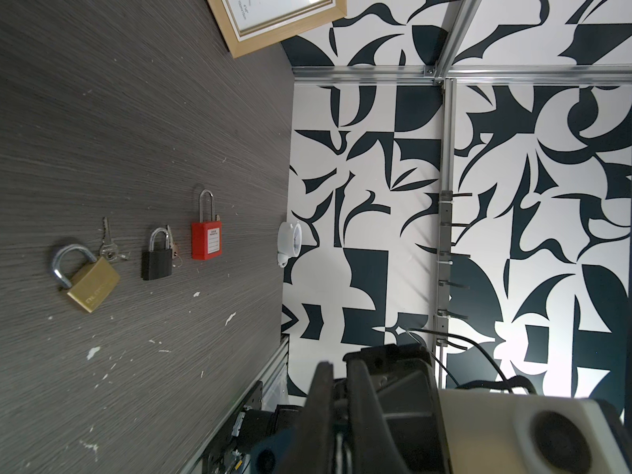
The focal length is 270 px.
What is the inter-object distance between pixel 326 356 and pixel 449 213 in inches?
20.69

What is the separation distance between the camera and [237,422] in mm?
496

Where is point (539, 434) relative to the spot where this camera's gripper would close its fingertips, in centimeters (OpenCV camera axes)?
(9.3, 3.6, 1.8)

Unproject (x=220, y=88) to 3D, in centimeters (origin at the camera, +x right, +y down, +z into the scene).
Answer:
(-14.0, -20.7, 39.9)

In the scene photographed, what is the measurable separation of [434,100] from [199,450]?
89.1cm

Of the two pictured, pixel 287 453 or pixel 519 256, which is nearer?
pixel 287 453

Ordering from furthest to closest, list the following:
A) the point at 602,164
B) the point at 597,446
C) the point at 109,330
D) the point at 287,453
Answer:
the point at 602,164
the point at 109,330
the point at 597,446
the point at 287,453

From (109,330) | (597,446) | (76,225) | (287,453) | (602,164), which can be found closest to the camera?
(287,453)

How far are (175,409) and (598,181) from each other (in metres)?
1.032

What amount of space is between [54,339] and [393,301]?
2.274ft

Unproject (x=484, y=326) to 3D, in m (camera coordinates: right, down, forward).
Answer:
(0.471, 0.232, 0.706)

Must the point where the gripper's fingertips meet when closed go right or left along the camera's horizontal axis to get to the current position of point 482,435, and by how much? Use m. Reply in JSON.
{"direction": "right", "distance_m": 0.080}

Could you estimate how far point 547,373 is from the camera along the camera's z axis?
2.217ft

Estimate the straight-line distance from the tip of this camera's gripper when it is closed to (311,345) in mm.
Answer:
760

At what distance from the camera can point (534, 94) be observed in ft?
2.201

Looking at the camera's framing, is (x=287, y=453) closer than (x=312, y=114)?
Yes

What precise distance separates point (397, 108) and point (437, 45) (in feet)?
0.555

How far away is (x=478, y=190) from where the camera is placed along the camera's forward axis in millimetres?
704

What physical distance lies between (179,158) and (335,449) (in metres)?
0.343

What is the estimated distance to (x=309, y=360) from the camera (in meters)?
0.813

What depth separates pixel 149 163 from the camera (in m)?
0.289

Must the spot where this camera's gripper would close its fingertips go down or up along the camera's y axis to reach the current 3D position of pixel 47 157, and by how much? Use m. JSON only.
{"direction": "up", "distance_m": 0.101}

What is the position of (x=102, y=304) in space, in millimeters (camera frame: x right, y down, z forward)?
(-187, 55, 254)

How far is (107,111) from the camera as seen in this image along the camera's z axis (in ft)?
0.792

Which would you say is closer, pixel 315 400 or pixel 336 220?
pixel 315 400

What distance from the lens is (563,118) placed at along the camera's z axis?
2.155 ft

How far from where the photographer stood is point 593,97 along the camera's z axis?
0.641m
